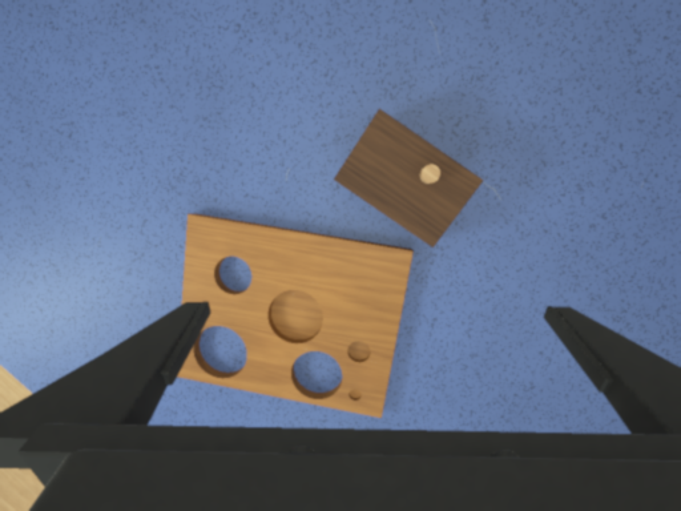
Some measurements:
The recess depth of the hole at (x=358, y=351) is 0.2 in.
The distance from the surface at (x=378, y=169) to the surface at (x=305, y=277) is 3.9 in.
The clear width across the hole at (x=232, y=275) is 1.2 in.
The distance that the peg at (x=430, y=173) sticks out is 0.4 in.
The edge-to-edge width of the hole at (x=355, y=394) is 0.4 in.
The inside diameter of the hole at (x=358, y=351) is 0.7 in.
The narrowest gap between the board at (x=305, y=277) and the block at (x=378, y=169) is 0.4 in.
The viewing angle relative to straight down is 12°.
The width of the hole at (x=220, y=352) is 1.8 in.
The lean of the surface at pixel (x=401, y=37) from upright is 90°.
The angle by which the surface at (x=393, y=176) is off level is 0°.
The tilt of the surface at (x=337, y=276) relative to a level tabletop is 0°.
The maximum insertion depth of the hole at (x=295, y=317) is 0.3 in.
